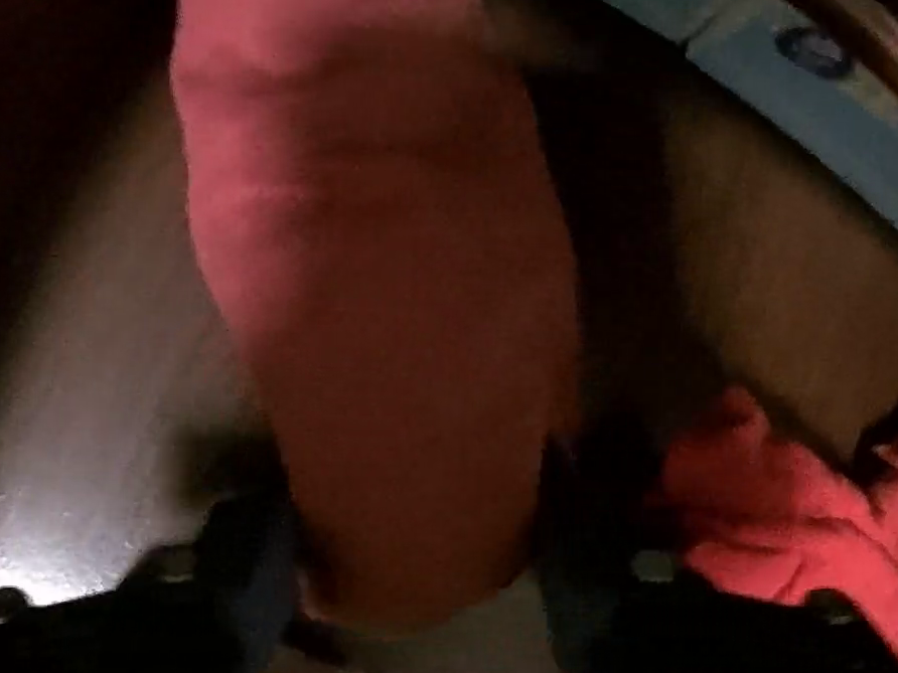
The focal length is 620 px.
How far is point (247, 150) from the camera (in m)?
0.10
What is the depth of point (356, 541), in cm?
9.7
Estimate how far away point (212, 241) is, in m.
0.10
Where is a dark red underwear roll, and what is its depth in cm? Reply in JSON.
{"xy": [364, 231], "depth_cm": 9.6}
